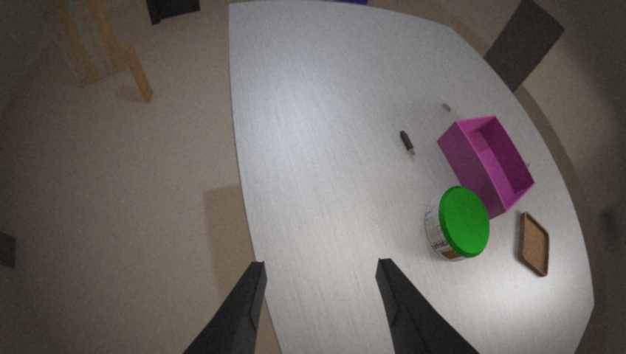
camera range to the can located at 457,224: 20 centimetres
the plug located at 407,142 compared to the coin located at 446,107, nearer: the plug
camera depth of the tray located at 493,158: 31 centimetres
